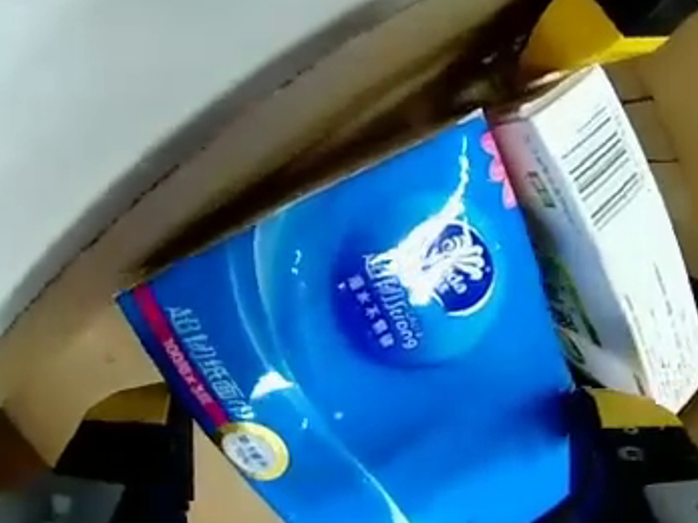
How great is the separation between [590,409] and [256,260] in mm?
89

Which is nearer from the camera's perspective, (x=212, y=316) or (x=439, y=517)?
(x=212, y=316)

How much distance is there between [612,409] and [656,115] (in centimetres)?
9.3

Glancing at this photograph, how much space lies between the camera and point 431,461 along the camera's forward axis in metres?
0.101

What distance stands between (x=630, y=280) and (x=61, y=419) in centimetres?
21.4

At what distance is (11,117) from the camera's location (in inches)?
4.76

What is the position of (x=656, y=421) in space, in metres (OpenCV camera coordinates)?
(0.071, 0.041, 0.076)

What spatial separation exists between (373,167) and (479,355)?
0.051 m

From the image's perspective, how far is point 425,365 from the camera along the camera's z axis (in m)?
0.096

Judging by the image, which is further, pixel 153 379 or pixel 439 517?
pixel 153 379

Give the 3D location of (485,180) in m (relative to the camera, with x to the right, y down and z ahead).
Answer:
(0.031, -0.018, 0.091)

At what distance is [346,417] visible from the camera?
95 mm

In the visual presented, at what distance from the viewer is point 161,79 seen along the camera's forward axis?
129 millimetres

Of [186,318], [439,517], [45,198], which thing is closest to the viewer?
[186,318]

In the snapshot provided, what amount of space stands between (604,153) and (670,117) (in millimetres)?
48

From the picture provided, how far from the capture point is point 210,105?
0.134 meters

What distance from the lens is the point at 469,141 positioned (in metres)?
0.089

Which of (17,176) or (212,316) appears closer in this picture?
(212,316)

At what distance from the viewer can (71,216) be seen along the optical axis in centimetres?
13.3

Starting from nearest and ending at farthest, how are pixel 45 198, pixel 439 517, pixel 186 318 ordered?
1. pixel 186 318
2. pixel 439 517
3. pixel 45 198

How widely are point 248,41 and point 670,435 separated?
0.171 metres

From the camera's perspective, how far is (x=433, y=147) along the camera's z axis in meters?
0.088

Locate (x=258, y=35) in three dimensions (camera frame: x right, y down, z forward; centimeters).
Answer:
(-3.2, -7.8, 13.1)
